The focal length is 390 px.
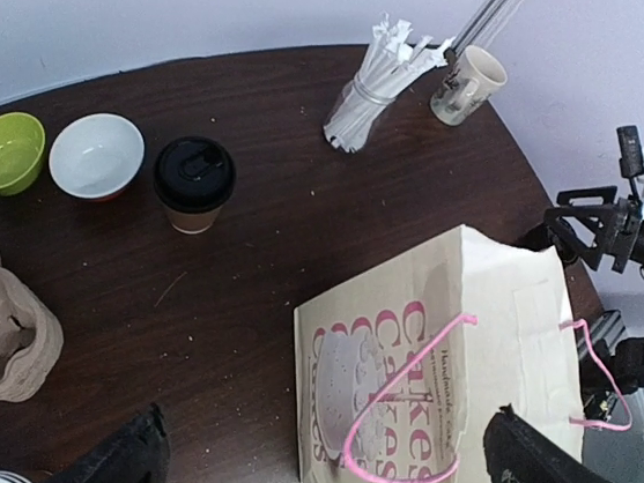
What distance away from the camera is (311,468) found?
34.5 cm

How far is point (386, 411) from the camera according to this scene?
0.25 meters

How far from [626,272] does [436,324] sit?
0.72 metres

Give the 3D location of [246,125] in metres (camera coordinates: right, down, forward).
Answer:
(-0.109, -0.168, 0.539)

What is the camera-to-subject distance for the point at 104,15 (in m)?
0.42

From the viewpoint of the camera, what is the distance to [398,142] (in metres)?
0.62

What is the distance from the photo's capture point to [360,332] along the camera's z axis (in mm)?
297

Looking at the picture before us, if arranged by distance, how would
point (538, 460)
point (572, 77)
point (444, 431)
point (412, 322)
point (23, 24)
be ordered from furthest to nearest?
point (572, 77) > point (23, 24) > point (412, 322) > point (444, 431) > point (538, 460)

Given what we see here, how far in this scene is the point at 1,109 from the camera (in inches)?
16.44

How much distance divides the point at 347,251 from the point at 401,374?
282 mm

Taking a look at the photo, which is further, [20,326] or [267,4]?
[267,4]

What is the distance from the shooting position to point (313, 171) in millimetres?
547

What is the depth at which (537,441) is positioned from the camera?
0.07 m

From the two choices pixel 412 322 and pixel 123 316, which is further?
pixel 123 316

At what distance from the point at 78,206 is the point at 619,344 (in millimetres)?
830

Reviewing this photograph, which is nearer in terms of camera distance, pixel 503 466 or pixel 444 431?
pixel 503 466

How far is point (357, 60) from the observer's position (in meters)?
0.68

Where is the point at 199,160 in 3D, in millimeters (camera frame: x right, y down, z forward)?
(-125, -83, 377)

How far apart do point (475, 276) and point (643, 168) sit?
257 mm

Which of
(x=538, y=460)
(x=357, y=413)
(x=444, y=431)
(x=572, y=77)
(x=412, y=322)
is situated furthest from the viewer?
(x=572, y=77)

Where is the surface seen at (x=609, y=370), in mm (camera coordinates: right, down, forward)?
(483, 218, 506)

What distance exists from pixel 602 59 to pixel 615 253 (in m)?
0.52

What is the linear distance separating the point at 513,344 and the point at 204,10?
1.905 ft
